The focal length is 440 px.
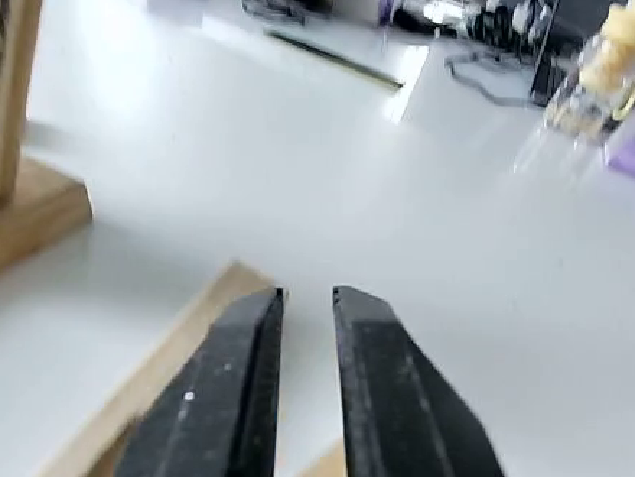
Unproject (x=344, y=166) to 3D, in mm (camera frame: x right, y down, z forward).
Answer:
(22, -59, 370)

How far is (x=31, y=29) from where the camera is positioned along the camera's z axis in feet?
0.556

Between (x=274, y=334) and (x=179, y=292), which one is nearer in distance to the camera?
(x=274, y=334)

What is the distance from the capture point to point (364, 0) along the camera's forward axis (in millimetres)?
834

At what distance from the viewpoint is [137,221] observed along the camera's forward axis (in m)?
0.250

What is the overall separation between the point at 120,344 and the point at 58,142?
6.80 inches

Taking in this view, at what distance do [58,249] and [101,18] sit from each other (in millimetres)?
384

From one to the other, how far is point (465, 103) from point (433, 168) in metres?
0.254

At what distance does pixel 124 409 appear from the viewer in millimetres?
147

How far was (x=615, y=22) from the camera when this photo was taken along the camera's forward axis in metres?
0.552

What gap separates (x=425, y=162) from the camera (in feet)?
1.378

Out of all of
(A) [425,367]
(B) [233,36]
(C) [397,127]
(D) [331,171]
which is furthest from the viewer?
(B) [233,36]

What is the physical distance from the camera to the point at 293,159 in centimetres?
35.9

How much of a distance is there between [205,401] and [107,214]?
0.707ft

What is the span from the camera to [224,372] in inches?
2.62

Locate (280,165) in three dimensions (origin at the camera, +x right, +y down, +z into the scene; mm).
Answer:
(-29, -56, 346)

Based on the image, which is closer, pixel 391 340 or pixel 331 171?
pixel 391 340

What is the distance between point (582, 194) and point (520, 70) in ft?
1.612

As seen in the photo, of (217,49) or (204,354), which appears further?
(217,49)

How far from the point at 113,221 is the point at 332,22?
66.9cm

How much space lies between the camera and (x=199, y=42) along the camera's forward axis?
52.1 cm

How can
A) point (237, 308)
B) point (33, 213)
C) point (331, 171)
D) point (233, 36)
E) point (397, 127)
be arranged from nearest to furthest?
point (237, 308) → point (33, 213) → point (331, 171) → point (397, 127) → point (233, 36)

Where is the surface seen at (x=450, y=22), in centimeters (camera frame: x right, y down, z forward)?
(30.1, -48.3, 102.8)
